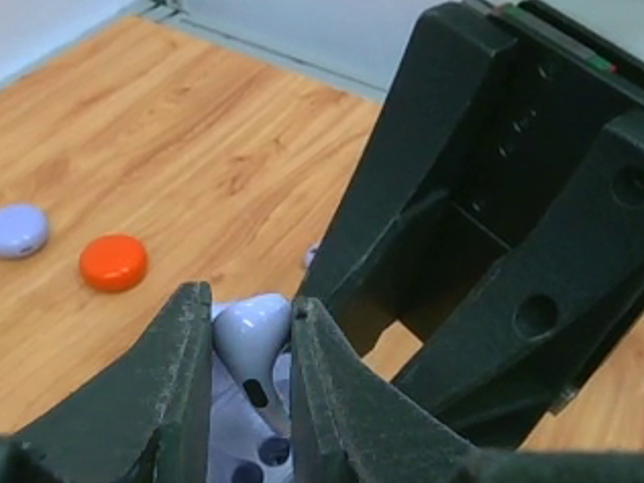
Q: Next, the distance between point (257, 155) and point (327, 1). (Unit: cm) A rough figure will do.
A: roughly 24 centimeters
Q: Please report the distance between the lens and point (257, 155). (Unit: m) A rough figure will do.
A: roughly 0.69 meters
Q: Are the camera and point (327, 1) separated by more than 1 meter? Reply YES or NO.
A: NO
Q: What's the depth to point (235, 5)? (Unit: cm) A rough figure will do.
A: roughly 91 centimeters
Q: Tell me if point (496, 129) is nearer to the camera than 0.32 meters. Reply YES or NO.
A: YES
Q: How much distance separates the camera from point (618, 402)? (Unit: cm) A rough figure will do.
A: roughly 51 centimeters
